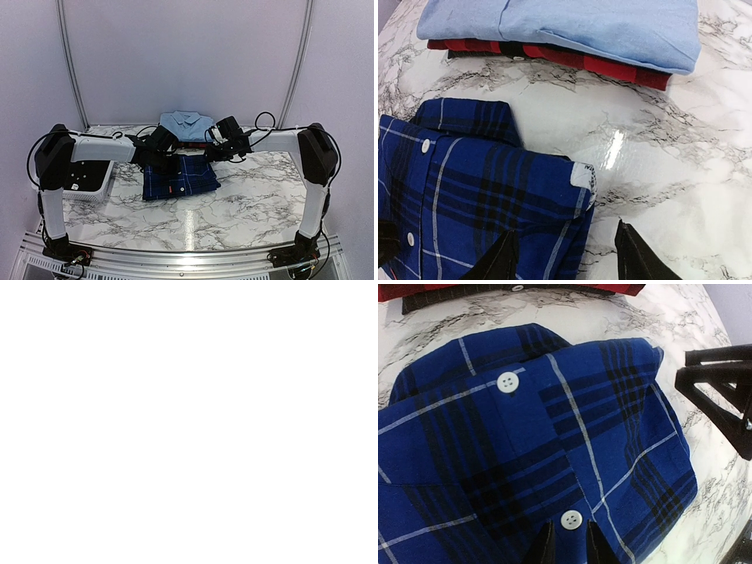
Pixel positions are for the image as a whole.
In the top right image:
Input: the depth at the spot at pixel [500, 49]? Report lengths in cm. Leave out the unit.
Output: 15.7
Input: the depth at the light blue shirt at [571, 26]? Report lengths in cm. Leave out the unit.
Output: 10.0
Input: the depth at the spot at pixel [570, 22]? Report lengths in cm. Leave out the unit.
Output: 10.0
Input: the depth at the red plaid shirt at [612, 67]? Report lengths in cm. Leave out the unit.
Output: 13.3
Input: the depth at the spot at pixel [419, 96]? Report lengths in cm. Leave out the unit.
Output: 23.3
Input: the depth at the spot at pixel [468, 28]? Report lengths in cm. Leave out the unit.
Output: 13.2
